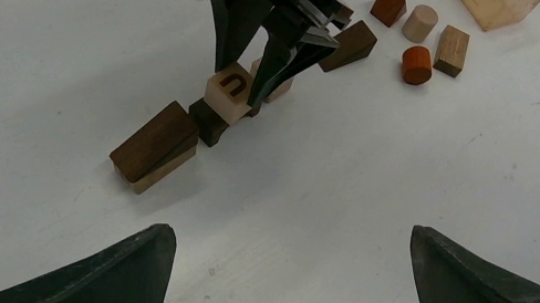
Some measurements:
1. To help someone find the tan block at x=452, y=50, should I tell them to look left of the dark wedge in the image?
no
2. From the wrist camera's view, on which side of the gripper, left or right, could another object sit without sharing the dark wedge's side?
left
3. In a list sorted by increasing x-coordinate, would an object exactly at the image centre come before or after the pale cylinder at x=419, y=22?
before
